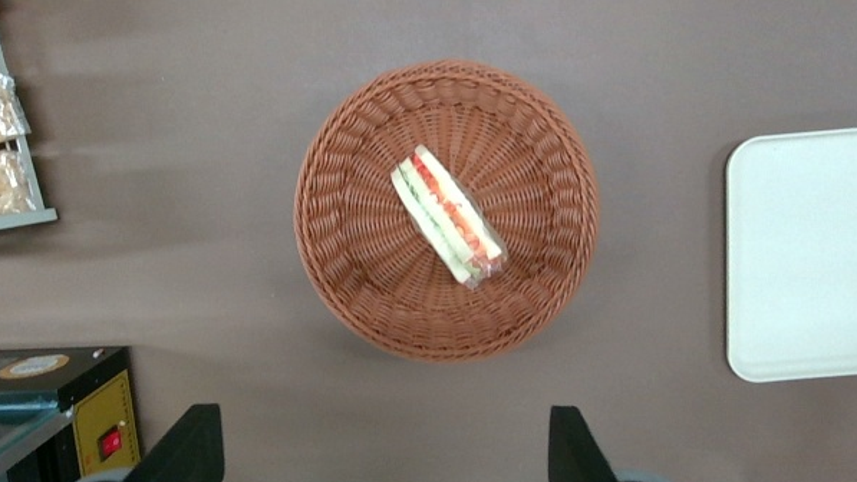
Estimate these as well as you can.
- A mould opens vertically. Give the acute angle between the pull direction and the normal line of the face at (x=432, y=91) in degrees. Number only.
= 61
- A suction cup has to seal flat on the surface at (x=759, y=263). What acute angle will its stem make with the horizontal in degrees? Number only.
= 90
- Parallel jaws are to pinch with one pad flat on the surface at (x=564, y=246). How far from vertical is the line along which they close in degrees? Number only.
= 59
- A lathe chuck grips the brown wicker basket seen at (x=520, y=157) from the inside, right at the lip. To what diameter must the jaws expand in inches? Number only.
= 10.8
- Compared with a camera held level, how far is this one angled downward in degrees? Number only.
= 80
